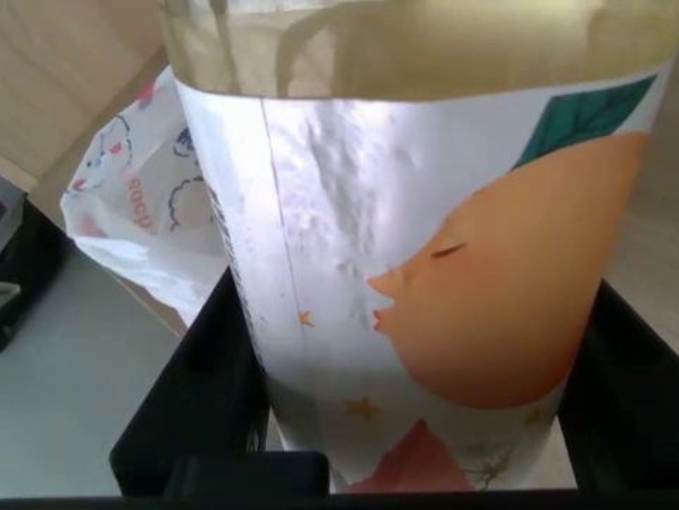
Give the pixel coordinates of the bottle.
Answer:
[432, 284]

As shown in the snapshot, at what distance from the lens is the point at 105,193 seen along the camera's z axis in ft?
1.251

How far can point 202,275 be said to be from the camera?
32.6 cm

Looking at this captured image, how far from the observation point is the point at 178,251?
0.362 metres

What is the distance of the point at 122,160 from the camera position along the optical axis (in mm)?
377

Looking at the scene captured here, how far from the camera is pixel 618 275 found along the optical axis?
0.296 m

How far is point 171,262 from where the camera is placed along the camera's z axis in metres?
0.327

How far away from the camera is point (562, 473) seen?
0.256 m

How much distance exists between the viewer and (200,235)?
0.406 m
